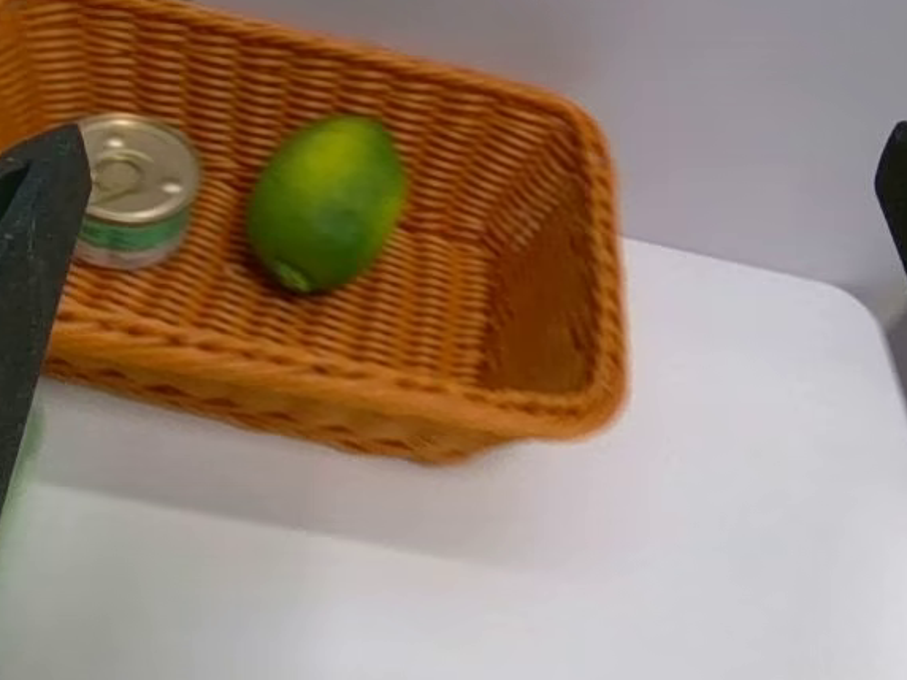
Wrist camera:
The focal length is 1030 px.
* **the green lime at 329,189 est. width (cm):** 6.1
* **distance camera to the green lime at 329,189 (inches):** 17.2
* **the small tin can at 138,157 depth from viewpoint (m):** 0.458
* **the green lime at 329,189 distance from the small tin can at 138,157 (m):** 0.089
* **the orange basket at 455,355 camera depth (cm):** 47.2
